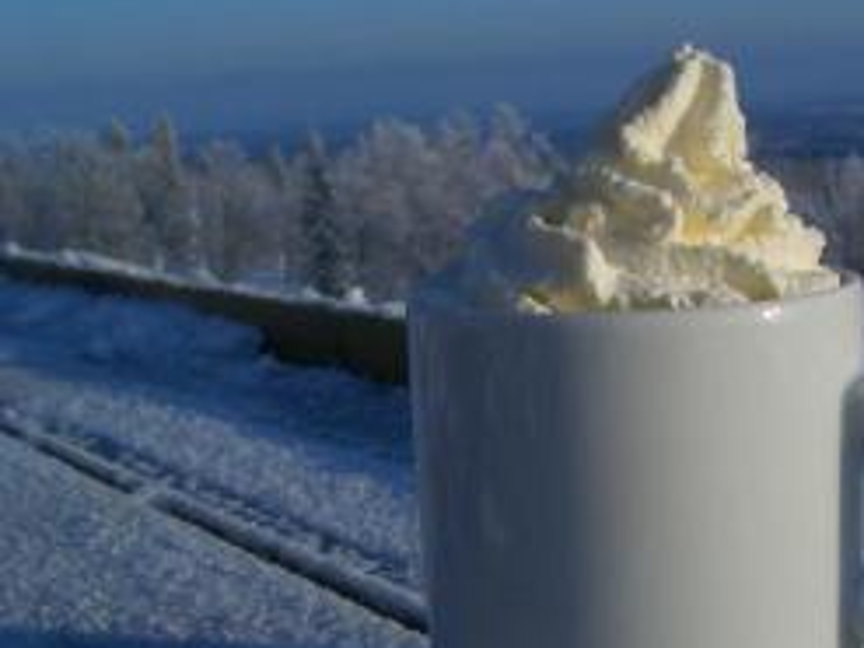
What's the camera depth reading for the mug rim? Tell me briefly. -> That's 16.0 in.
So how far away from us is the white ceramic mug in this picture? Tell me briefly. -> It's about 16.1 in away.
What's the depth to pixel <676, 607>? Tell me briefly. -> Looks like 16.2 in.
What's the distance between pixel <711, 127> and pixel <676, 607>? Tell me briefly. -> Roughly 3.6 in.
